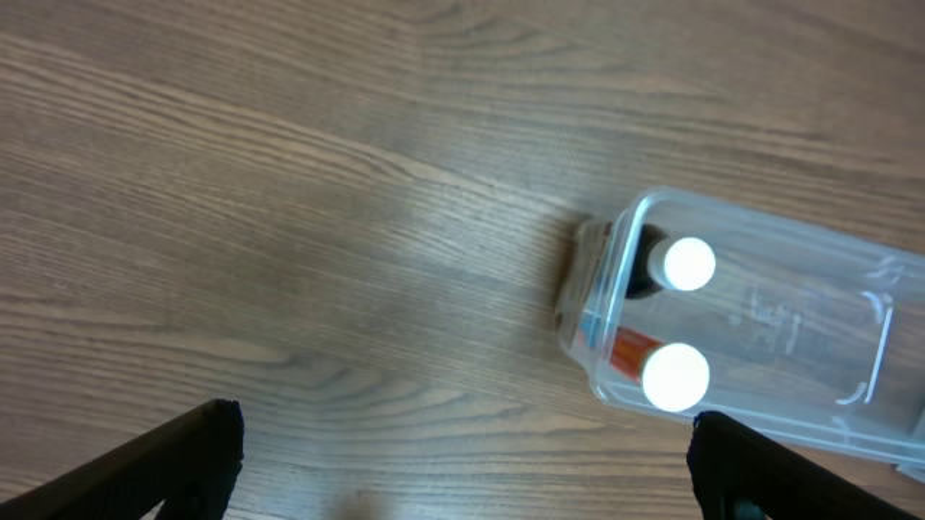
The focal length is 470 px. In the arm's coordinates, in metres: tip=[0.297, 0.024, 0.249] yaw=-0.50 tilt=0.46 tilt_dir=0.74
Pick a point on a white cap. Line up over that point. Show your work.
White cap: at (675, 370)
Where the gripper would land: (409, 297)
Offset right in the image ≈ 0.126 m
Offset up in the image ≈ -0.022 m
Image right, in the arm's axes = (cos(yaw), sin(yaw)) = (cos(-0.50), sin(-0.50)) = (0.878, -0.479)
Image up, in the arm's axes = (-sin(yaw), cos(yaw)) = (0.479, 0.878)
Move = offset right × image right + offset up × image up = 0.126 × (0.878, -0.479) + (-0.022) × (0.479, 0.878) = (0.100, -0.080) m
Goal = tip + move = (0.297, 0.024) + (0.100, -0.080) = (0.397, -0.056) m
Distance to move = √(0.100² + (-0.080)²) = 0.128 m
Already lined up (within 0.02 m)? 0.128 ≥ 0.02, so no
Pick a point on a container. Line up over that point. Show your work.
Container: at (801, 322)
Where the gripper would land: (409, 297)
Offset right in the image ≈ 0.334 m
Offset up in the image ≈ -0.024 m
Image right, in the arm's axes = (cos(yaw), sin(yaw)) = (cos(-0.50), sin(-0.50)) = (0.878, -0.479)
Image up, in the arm's axes = (-sin(yaw), cos(yaw)) = (0.479, 0.878)
Move = offset right × image right + offset up × image up = 0.334 × (0.878, -0.479) + (-0.024) × (0.479, 0.878) = (0.282, -0.181) m
Goal = tip + move = (0.297, 0.024) + (0.282, -0.181) = (0.579, -0.157) m
Distance to move = √(0.282² + (-0.181)²) = 0.335 m
Already lined up (within 0.02 m)? 0.335 ≥ 0.02, so no
